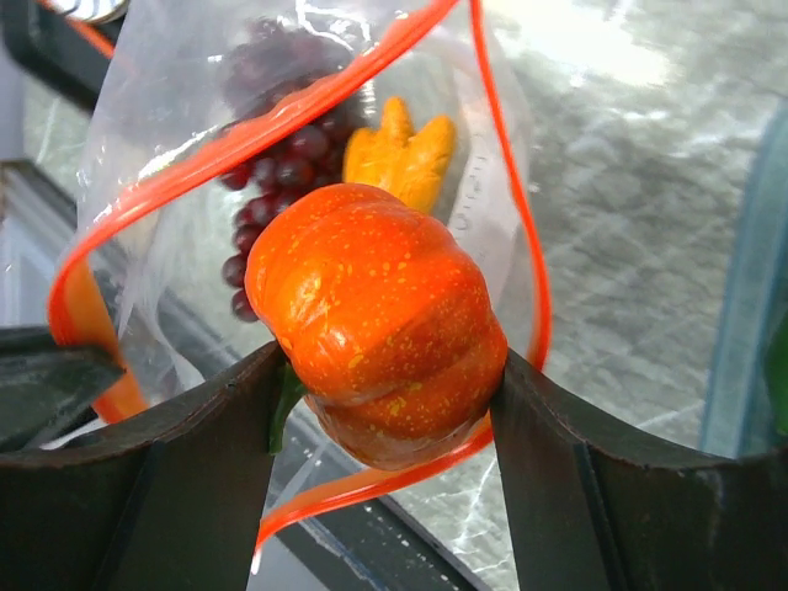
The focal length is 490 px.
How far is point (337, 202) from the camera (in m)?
0.127
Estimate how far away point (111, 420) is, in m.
0.136
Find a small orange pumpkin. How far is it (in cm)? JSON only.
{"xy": [373, 302], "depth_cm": 10.7}
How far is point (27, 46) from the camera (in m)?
0.455
